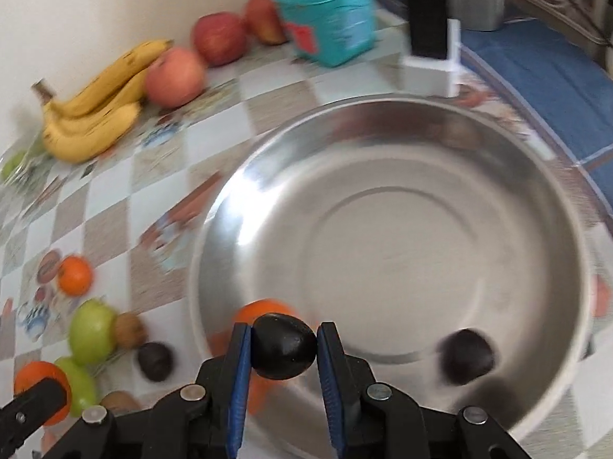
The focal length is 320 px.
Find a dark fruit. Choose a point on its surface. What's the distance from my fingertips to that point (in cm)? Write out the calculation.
Where the fingertips would meet: at (283, 338), depth: about 12.9 cm
Dark fruit: at (285, 346), depth: about 11.2 cm
Ahead = object depth - fingertip depth = 11.2 - 12.9 = -1.7 cm
Right of the fingertips: about 0.1 cm
Down from the fingertips: about -0.2 cm
Distance = sqrt(ahead^2 + right^2 + down^2) = sqrt((-1.7)^2 + 0.1^2 + (-0.2)^2) = 1.7 cm
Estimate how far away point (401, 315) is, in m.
0.166
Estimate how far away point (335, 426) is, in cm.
7.4
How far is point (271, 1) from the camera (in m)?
0.291
